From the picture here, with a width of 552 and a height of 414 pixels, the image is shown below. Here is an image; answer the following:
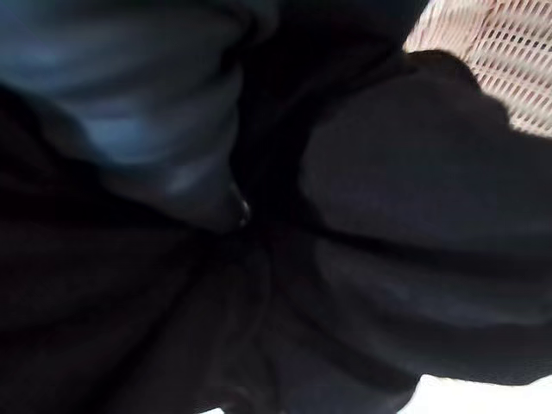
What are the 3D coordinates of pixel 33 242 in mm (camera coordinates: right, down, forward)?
(-50, 5, 59)

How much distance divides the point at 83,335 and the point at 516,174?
0.385 ft

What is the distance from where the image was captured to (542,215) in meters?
0.071

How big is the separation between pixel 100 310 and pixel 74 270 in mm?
12

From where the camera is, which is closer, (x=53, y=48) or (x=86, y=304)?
(x=53, y=48)

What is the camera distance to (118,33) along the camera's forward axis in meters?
0.046

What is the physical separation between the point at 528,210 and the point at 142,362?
4.33 inches

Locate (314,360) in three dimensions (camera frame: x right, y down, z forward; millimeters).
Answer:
(17, 46, 90)

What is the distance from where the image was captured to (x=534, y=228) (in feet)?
0.235

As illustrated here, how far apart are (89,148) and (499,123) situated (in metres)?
0.108

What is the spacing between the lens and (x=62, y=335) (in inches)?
2.41

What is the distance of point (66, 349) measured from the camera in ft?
0.198

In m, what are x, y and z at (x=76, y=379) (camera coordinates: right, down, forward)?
(-0.042, 0.036, 0.061)

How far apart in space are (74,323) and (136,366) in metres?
0.020

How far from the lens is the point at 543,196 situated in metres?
0.072

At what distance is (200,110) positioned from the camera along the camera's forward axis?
6.3cm

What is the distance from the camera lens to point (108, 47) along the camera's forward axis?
0.047m

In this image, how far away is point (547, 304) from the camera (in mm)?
69

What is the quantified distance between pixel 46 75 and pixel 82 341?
55 mm

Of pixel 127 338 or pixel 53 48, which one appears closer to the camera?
pixel 53 48
